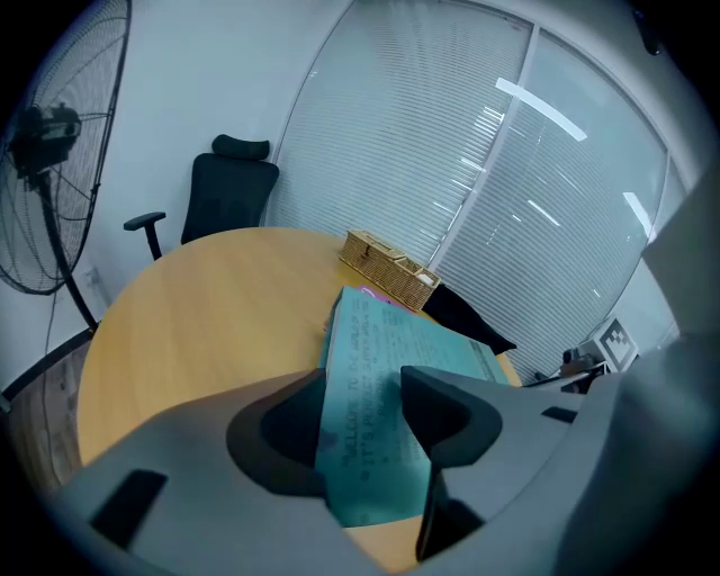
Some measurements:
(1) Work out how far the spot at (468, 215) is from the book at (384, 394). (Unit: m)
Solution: 0.788 m
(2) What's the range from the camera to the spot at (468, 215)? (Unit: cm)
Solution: 62.6 cm
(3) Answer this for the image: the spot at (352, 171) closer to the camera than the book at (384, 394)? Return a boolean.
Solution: false
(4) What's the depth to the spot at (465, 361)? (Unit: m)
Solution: 0.136 m
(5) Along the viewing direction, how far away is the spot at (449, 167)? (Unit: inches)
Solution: 22.9 in
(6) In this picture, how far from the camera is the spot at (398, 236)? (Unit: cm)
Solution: 76.9 cm
